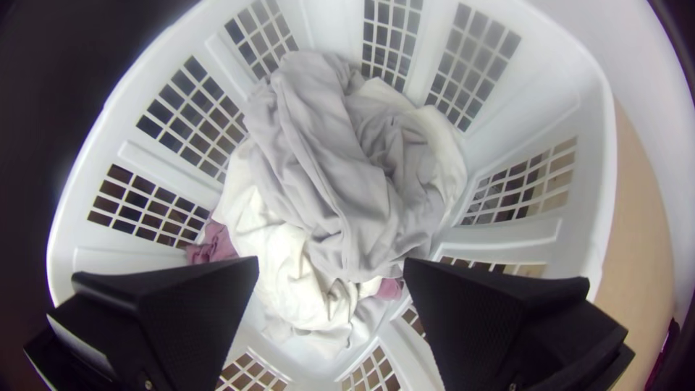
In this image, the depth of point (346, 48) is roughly 0.345 m.
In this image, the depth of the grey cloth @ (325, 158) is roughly 0.240 m.
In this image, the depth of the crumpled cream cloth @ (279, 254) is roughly 0.281 m.
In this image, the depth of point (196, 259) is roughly 0.339 m.
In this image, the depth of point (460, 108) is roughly 0.319 m.
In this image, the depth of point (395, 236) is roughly 0.265 m.
